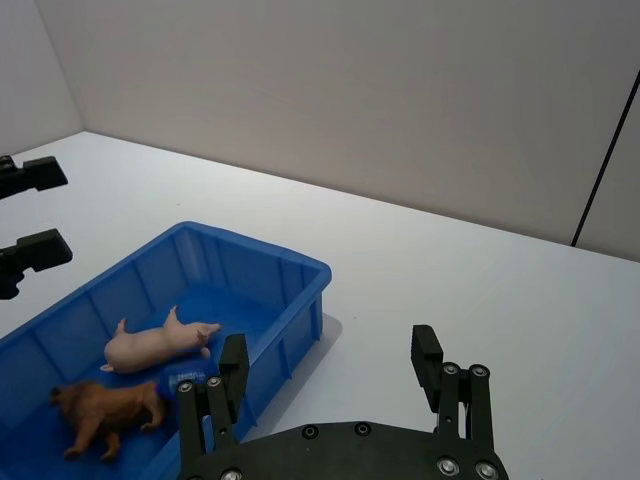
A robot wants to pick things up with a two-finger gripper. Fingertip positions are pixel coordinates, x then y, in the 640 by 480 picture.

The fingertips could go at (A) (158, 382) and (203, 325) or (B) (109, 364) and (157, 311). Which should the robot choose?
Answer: A

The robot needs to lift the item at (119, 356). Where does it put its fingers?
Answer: [[139, 385], [181, 315]]

